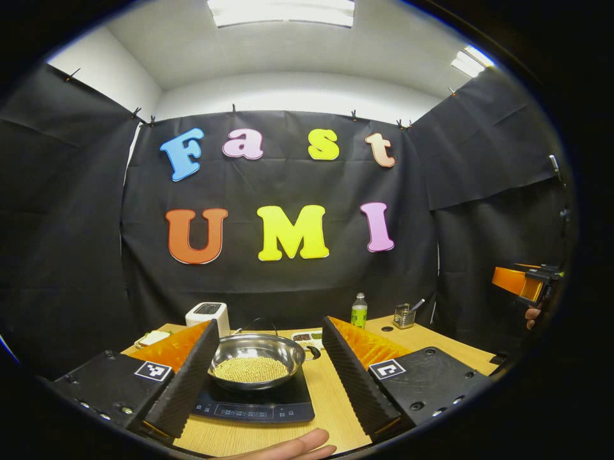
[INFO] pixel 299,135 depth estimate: 108.8 centimetres
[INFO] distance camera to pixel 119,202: 70.9 centimetres
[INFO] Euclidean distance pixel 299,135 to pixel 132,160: 101.3 centimetres
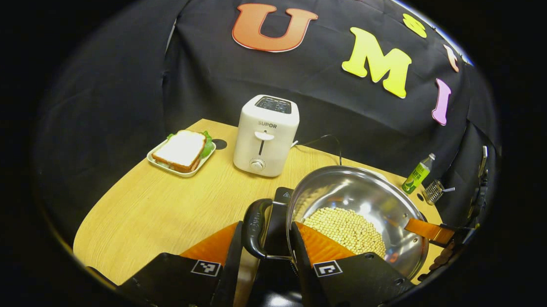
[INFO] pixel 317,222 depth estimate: 20.6 centimetres
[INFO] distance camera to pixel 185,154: 28.9 centimetres
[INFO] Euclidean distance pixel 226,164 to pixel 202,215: 15.7 centimetres
